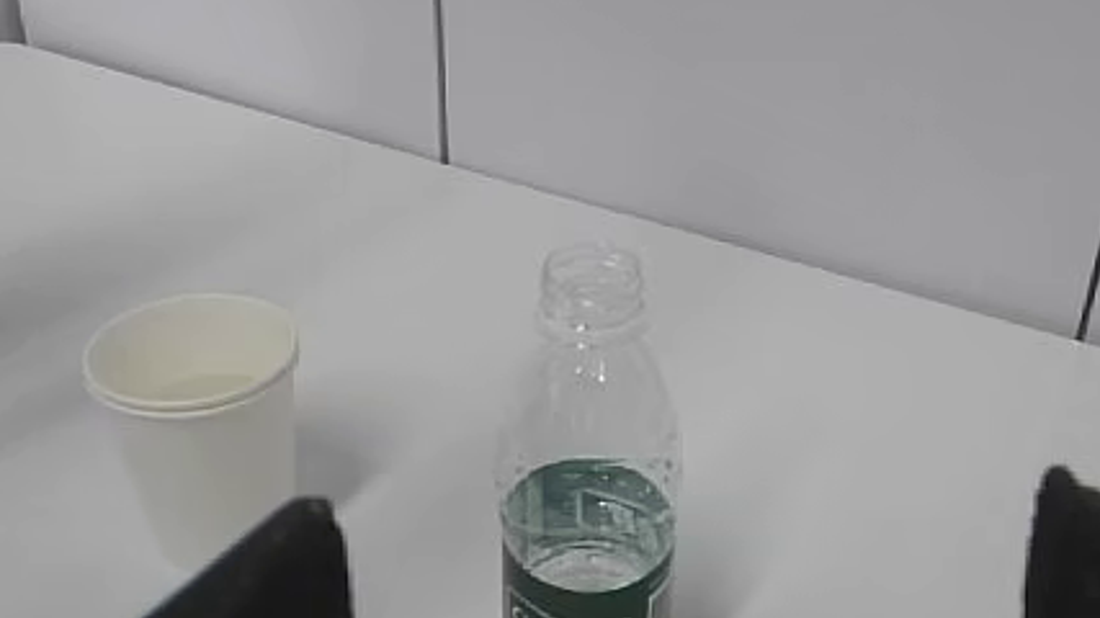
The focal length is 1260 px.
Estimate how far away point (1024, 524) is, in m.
0.549
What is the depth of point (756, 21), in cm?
69.1
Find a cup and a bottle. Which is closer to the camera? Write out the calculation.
Cup: at (191, 369), depth ≈ 50.3 cm
Bottle: at (591, 439), depth ≈ 37.9 cm
Depths: 37.9 < 50.3
Closer to the camera: bottle
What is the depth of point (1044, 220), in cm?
66.6
